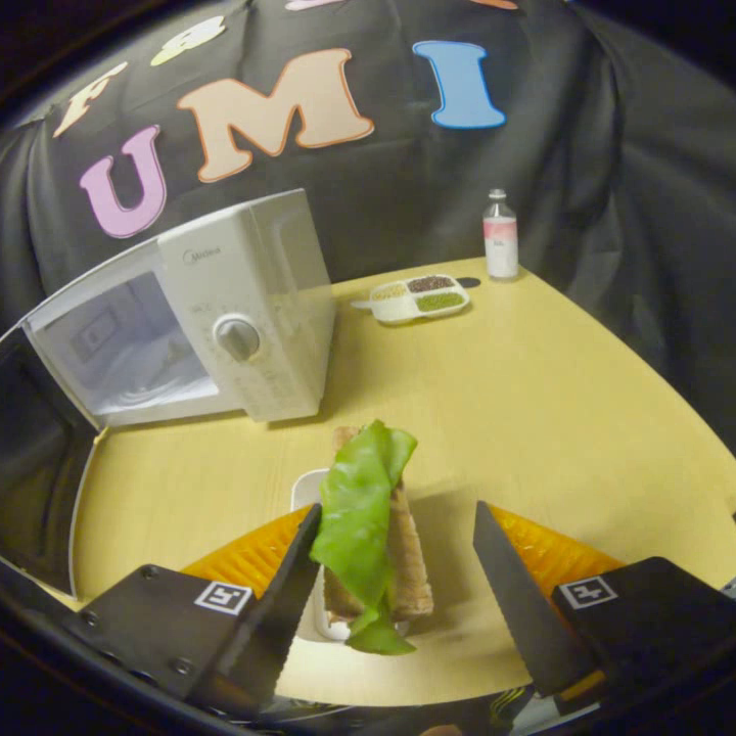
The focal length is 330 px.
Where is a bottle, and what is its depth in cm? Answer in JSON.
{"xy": [500, 235], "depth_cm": 49.1}
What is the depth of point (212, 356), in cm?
27.6
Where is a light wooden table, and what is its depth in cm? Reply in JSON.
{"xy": [560, 409], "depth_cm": 30.3}
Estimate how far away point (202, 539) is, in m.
0.234
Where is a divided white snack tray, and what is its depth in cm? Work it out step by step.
Pixel: (419, 296)
Opposite edges: (365, 308), (466, 290)
Apparent span = sqrt((466 - 365)^2 + (308 - 290)^2) = 103 px
Real span ≈ 17.1 cm
Distance from the camera = focal length * real span / apparent span = 330 * 17.1 / 103 = 54.8 cm
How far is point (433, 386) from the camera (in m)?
0.363
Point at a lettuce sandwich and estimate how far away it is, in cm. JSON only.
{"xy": [368, 531], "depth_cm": 11.3}
